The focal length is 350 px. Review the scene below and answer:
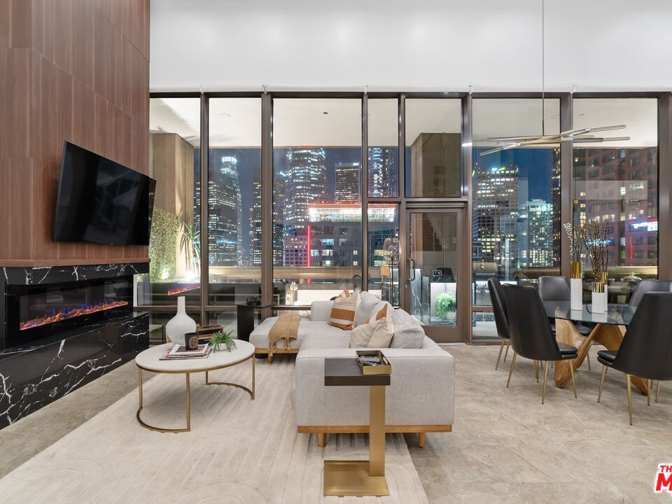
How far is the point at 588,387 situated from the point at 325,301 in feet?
9.44

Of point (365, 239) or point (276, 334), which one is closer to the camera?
point (276, 334)

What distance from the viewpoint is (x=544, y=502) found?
1.76m

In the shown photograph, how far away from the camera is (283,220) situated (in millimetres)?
4943

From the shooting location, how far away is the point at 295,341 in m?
3.86

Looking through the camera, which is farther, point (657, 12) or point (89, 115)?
point (657, 12)

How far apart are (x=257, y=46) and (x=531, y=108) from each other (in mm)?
3866

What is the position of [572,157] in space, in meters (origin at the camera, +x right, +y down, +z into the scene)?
(3.27, -1.31, 4.89)

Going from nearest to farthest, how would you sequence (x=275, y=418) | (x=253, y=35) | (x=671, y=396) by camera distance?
(x=275, y=418) < (x=671, y=396) < (x=253, y=35)

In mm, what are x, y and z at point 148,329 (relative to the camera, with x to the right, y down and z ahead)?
(-2265, 930, 4232)

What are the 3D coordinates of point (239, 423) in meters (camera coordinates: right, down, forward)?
(-0.68, 1.21, 2.48)

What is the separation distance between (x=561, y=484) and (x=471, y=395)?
45.1 inches

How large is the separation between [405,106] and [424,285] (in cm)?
252

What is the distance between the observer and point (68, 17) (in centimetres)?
307

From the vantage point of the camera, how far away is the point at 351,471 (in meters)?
1.91

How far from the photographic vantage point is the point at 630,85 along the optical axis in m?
4.73

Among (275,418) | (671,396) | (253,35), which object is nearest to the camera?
(275,418)

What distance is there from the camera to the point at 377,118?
16.2 ft

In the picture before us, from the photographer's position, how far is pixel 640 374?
2565 millimetres

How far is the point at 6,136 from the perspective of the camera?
8.86ft

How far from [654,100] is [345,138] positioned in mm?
4311

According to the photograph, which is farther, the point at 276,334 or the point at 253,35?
the point at 253,35

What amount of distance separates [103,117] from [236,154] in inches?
65.9
